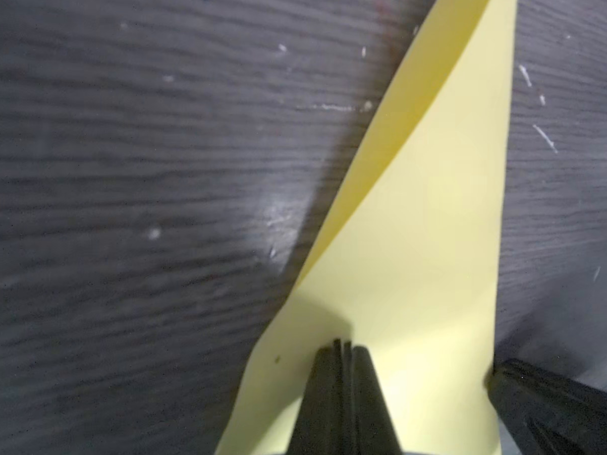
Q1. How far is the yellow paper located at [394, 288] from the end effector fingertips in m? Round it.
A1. The fingertips are 0.03 m from the yellow paper.

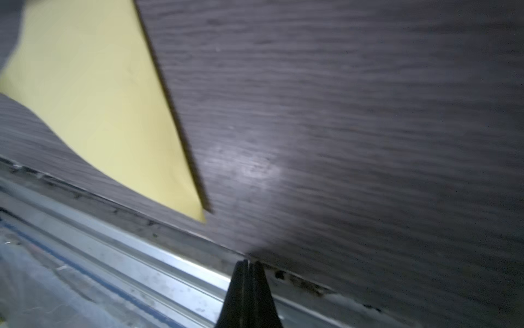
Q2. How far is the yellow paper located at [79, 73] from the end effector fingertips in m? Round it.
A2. The fingertips are 0.13 m from the yellow paper.

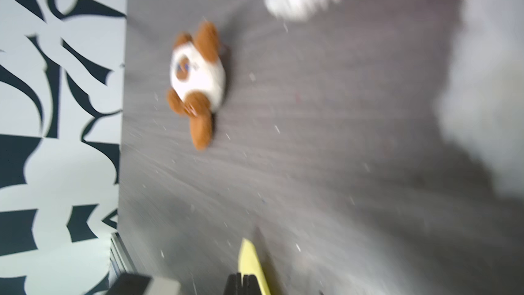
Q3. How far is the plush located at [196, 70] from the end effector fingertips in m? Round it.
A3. The fingertips are 0.17 m from the plush located at [196, 70].

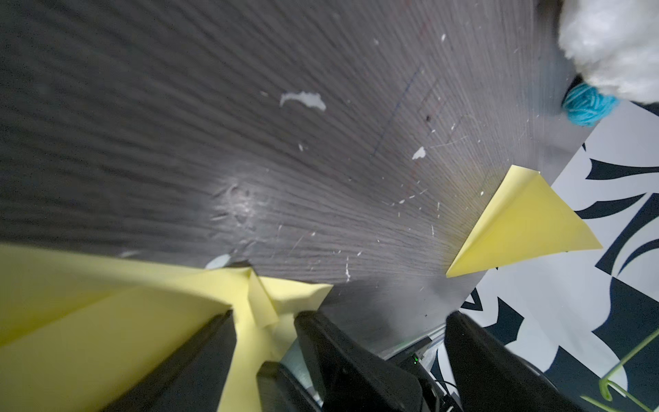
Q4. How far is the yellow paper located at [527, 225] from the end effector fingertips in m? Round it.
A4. The fingertips are 0.29 m from the yellow paper located at [527, 225].

